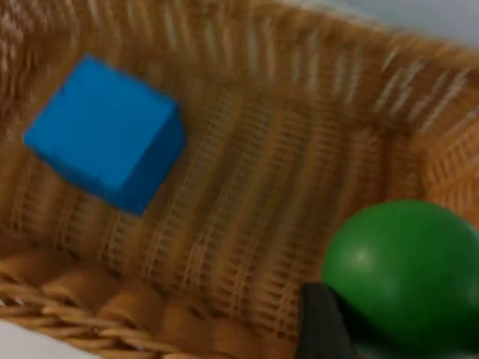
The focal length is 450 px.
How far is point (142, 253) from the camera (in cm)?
23.4
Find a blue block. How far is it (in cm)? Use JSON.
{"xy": [110, 134], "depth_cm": 19.8}
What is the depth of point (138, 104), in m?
0.20
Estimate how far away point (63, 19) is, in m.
0.26
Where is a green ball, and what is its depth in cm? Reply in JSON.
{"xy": [401, 262], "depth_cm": 11.0}
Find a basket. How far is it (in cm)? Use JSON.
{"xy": [322, 116], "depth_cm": 26.6}
